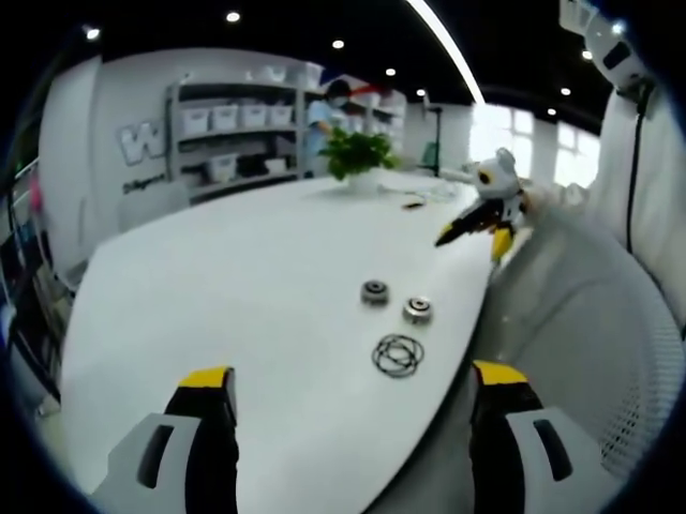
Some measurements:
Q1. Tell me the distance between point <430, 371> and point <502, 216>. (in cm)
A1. Approx. 25.4cm.

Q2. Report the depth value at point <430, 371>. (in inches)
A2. Approx. 8.5in.

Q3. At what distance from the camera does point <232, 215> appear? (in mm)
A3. Approx. 725mm.

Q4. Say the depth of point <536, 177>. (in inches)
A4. Approx. 128.5in.

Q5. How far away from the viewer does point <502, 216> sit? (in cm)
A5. Approx. 29.3cm.

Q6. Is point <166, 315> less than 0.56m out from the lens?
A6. Yes.

